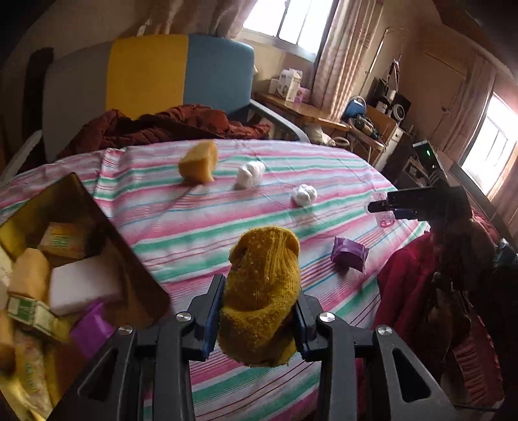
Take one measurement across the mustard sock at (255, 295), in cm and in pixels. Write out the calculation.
True size ≈ 3.7 cm
Endpoints: (223, 293), (297, 299)
Apparent size = √((297 − 223)² + (299 − 293)²) = 74 px
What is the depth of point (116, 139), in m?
0.41
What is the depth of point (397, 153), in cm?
203.2
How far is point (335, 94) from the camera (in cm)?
118.9
